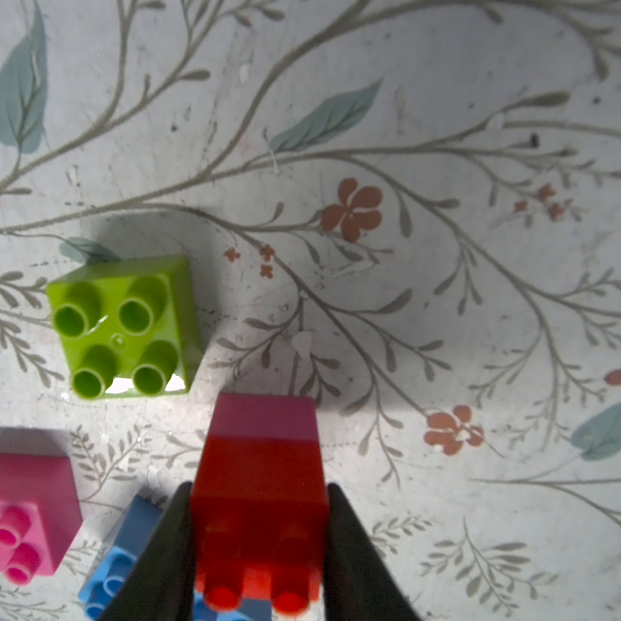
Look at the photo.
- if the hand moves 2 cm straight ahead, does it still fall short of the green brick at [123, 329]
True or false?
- False
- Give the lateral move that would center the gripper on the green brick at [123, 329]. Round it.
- Left by 3 cm
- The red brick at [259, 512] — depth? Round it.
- 8 cm
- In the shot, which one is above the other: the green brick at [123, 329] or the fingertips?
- The green brick at [123, 329]
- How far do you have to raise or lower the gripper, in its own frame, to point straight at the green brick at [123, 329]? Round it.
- Up by 5 cm
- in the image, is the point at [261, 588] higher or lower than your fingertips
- Lower
